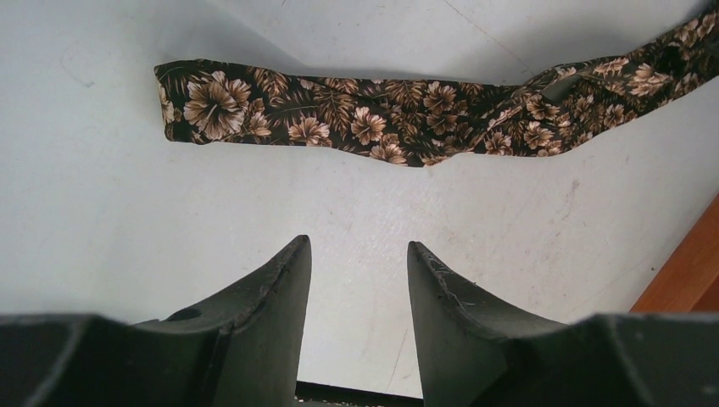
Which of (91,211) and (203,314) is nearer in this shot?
(203,314)

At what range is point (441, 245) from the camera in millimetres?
311

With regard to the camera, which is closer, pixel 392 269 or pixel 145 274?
pixel 145 274

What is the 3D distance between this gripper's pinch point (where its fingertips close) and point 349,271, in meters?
0.14

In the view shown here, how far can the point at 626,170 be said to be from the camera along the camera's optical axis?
37.4 centimetres

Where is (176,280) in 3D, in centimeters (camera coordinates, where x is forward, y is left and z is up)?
(23.2, 11.9, -4.9)

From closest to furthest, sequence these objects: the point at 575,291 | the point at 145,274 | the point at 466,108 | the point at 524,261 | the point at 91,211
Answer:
the point at 91,211, the point at 145,274, the point at 466,108, the point at 524,261, the point at 575,291

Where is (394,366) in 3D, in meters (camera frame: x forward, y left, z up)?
(0.347, -0.031, -0.155)

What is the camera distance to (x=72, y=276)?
20.8cm

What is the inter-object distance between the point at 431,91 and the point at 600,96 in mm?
168

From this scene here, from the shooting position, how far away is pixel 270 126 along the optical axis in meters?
0.20

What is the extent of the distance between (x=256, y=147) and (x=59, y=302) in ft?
0.47

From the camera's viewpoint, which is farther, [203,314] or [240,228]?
[240,228]

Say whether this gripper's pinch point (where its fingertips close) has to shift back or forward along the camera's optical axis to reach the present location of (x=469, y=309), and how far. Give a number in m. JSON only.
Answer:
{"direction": "back", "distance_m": 0.072}

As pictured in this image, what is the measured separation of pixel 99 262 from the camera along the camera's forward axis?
8.29 inches

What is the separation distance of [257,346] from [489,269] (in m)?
0.31

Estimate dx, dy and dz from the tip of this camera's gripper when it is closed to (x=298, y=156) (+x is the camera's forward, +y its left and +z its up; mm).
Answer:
(84, 38, 48)

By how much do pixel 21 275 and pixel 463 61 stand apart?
29.8cm

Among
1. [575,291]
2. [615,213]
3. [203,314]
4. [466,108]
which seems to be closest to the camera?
[203,314]

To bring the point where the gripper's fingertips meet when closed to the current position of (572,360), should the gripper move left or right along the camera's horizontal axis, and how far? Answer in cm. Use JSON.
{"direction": "right", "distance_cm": 2.5}

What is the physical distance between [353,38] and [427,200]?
0.13 meters

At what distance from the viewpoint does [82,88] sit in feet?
0.58

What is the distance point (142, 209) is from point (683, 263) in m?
0.61

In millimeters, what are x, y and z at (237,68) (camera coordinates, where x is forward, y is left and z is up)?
(171, 58, 64)

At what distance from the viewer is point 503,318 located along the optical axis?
7.1 cm

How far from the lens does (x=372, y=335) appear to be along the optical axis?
0.32m

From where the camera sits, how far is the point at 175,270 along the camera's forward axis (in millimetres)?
230
